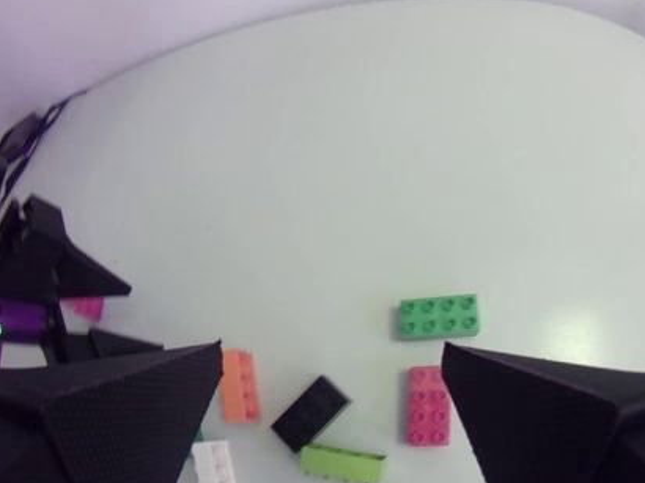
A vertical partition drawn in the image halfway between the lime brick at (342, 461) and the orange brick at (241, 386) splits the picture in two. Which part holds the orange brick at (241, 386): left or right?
Left.
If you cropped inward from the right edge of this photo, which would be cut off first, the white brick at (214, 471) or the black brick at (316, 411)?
The black brick.
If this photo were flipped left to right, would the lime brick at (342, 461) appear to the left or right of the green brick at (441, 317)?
Right.
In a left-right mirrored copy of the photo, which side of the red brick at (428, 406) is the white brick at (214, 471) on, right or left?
Right.
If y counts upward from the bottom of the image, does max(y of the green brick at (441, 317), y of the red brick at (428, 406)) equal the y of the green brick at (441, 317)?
Yes.
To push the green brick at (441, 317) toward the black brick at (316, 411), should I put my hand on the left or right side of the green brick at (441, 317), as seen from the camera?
Right.
